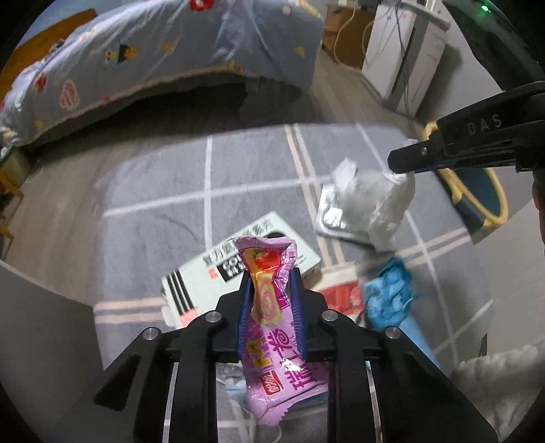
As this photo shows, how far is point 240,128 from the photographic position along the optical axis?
0.65 metres

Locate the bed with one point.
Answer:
(136, 57)

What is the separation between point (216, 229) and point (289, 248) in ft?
0.37

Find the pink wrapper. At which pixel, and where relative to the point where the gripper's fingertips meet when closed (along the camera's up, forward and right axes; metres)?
[272,306], offset (-0.008, -0.025, 0.000)

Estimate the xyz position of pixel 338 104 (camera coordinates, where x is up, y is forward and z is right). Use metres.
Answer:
(0.534, 0.788, 0.290)

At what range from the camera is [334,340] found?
0.213 ft

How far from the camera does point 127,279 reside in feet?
0.60

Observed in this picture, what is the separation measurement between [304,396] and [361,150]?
0.32 meters

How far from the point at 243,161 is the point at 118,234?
188 mm

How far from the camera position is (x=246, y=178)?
25.3 centimetres

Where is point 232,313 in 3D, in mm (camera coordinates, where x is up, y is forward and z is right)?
(-37, 82, -17)

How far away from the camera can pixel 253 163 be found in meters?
0.27

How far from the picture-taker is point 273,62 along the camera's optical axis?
460 mm

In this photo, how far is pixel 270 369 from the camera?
0.265 feet

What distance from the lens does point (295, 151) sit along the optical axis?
279 millimetres

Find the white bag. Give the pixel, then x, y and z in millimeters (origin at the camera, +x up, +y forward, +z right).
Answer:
(385,204), at (17, 153, 91)

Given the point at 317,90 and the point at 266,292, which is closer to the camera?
the point at 266,292

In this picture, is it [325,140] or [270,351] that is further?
[325,140]

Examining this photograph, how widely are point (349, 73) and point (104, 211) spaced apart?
1.47 meters

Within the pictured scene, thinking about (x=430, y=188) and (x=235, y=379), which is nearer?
(x=235, y=379)

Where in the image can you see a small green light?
(485, 8)
